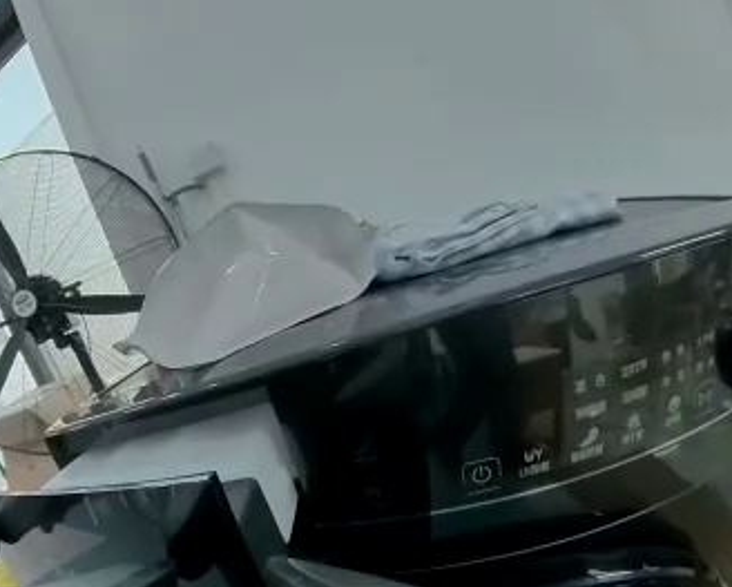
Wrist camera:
The 3D distance between pixel (1,257) and pixel (422,369) comes to 0.91 m.
The distance between the camera and pixel (1,257) comes out to 0.50 m.
The distance from the camera to pixel (63,172) is 0.67 m.
The distance between the camera and pixel (248,398) comes out to 0.16 m.
The camera is separated from pixel (422,369) by 0.15 m.
Between pixel (99,302) and pixel (402,264), the more distant from the lens is pixel (99,302).
Pixel (135,204) appears at a camera distance of 0.70 m.
The estimated distance from pixel (248,398) to pixel (135,204) is 0.78 m.
